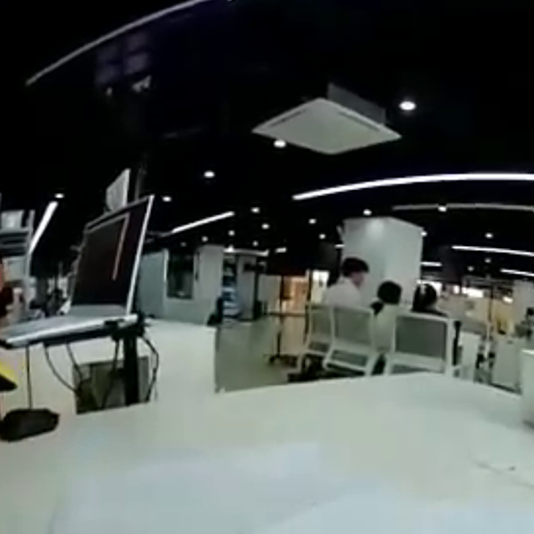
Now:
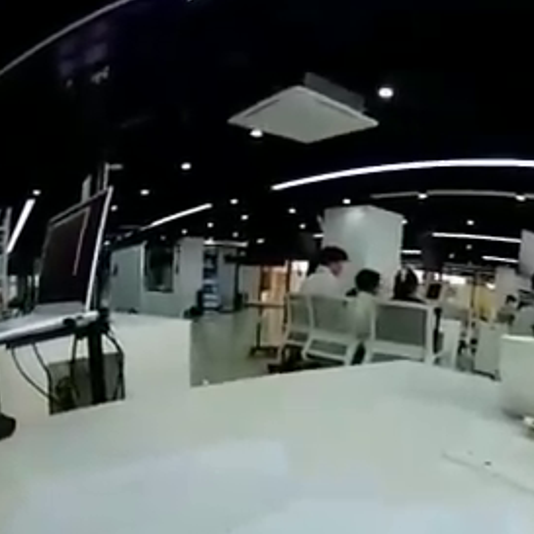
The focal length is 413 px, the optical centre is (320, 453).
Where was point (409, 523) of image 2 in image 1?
[441, 520]
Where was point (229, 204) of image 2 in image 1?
[251, 212]
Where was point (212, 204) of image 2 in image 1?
[233, 212]
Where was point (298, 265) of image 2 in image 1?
[319, 275]
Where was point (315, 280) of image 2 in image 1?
[337, 291]
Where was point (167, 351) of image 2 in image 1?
[194, 356]
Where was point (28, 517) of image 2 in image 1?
[79, 506]
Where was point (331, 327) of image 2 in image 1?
[352, 338]
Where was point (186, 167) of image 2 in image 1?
[210, 175]
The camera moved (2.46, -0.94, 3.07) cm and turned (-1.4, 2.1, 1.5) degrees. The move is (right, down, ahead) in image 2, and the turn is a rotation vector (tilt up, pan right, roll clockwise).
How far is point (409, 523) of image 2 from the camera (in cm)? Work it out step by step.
Match in image 1: (441, 520)
Lens distortion: too large to triangulate
Estimated depth ~ 34.3 cm
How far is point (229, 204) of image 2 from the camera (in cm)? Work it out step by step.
Match in image 1: (251, 212)
Lens distortion: too large to triangulate
Estimated depth ~ 464.4 cm
